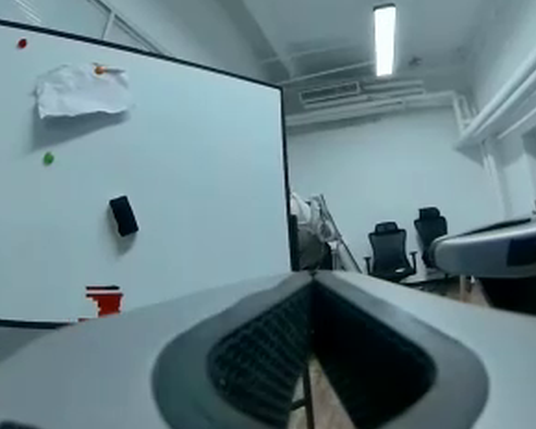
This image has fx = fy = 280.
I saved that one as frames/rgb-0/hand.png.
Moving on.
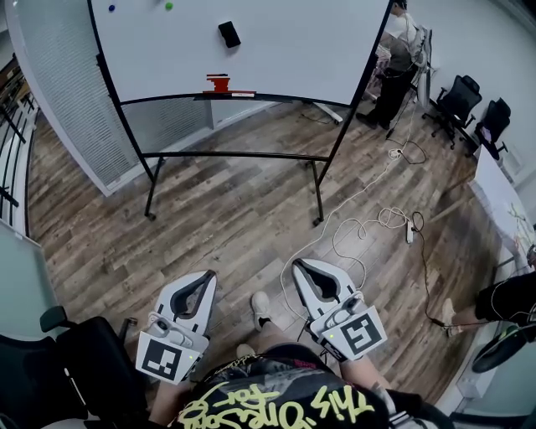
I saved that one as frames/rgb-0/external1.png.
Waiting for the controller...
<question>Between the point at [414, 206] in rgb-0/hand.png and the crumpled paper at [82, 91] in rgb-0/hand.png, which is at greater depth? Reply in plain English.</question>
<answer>Farther: the point at [414, 206] in rgb-0/hand.png</answer>
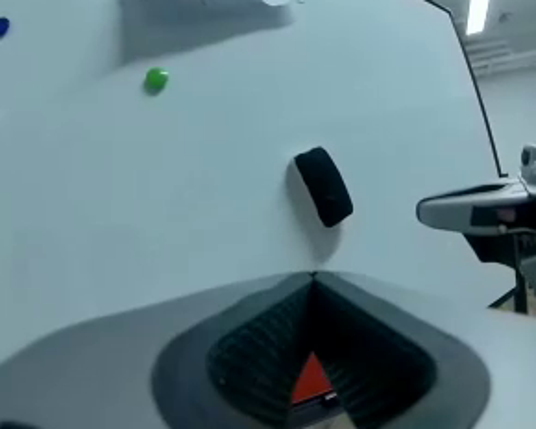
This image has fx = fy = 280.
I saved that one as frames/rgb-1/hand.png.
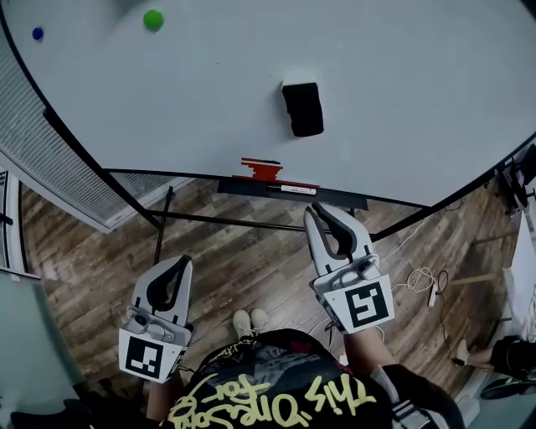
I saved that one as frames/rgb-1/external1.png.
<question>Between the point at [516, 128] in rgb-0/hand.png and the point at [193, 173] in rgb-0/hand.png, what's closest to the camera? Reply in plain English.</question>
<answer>The point at [193, 173] in rgb-0/hand.png is closer to the camera.</answer>
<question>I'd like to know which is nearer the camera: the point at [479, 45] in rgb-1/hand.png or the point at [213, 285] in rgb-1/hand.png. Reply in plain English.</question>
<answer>The point at [213, 285] in rgb-1/hand.png is closer.</answer>
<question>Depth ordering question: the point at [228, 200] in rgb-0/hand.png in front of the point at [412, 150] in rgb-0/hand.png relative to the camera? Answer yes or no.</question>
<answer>Yes</answer>
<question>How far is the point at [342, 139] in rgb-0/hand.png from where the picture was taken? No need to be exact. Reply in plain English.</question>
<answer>The camera is 3.3 meters from the point at [342, 139] in rgb-0/hand.png.</answer>
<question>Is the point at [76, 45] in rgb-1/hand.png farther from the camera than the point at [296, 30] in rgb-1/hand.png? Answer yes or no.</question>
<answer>No</answer>
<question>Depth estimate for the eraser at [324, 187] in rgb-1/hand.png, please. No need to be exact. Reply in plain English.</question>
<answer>Its depth is about 0.4 meters.</answer>
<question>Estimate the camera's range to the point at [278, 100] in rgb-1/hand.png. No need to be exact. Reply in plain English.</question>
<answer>Its depth is about 0.4 meters.</answer>
